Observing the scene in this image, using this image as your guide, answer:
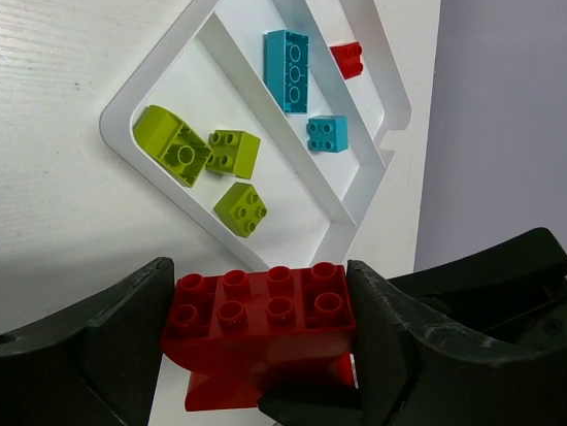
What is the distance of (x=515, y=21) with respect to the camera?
57.6 cm

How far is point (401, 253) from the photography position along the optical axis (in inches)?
24.34

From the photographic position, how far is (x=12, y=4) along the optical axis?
0.20 metres

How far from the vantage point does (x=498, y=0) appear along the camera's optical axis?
586 mm

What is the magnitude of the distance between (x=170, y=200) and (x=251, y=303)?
179 mm

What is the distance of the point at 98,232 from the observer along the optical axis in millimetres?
254

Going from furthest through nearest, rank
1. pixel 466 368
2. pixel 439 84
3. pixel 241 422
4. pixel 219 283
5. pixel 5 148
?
1. pixel 439 84
2. pixel 241 422
3. pixel 5 148
4. pixel 219 283
5. pixel 466 368

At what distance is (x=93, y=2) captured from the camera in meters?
0.23

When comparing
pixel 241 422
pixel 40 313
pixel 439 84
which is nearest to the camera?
pixel 40 313

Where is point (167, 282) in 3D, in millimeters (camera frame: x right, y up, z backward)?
(-38, -23, -132)

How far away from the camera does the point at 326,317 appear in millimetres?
121

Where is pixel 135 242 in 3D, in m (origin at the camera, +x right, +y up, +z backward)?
(-0.102, -0.021, -0.275)

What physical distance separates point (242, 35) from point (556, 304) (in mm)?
270

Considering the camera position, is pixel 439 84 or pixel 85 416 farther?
pixel 439 84

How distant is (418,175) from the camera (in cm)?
61.8

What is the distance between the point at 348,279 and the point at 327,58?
0.876 feet

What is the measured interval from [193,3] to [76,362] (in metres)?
0.26

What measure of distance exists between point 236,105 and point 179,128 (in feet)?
0.25

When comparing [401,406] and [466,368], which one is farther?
[401,406]

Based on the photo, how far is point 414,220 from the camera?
2.099 ft

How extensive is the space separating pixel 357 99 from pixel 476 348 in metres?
0.41

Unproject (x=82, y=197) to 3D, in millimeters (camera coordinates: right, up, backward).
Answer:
(-122, 9, -243)

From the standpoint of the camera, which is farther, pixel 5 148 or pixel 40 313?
pixel 40 313
